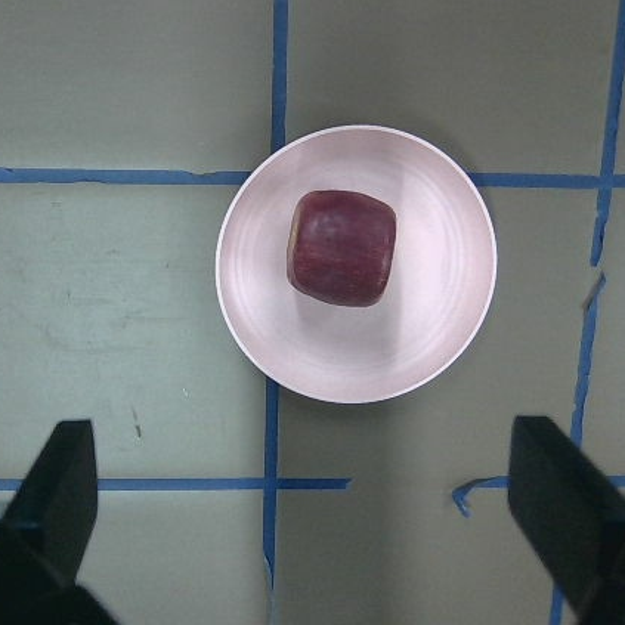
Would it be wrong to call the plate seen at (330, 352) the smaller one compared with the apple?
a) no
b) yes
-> b)
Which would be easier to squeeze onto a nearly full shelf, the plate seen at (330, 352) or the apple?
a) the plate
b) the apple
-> b)
